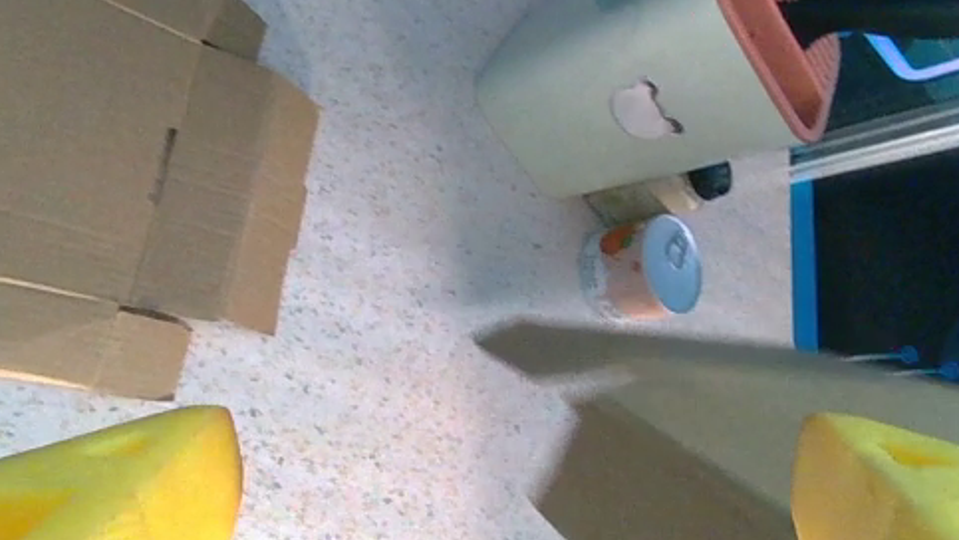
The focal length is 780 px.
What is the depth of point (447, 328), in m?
0.489
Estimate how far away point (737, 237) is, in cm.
78.3
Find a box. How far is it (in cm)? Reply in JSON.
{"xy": [88, 171], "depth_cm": 35.7}
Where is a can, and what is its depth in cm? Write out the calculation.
Pixel: (638, 269)
Opposite edges: (582, 286), (698, 257)
Size in pixels = √((698 − 582)² + (286 − 257)²) = 120 px
Real size ≈ 9.3 cm
Depth = focal length × real size ÷ size in pixels = 780 × 9.3 ÷ 120 = 60.5 cm
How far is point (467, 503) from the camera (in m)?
0.468
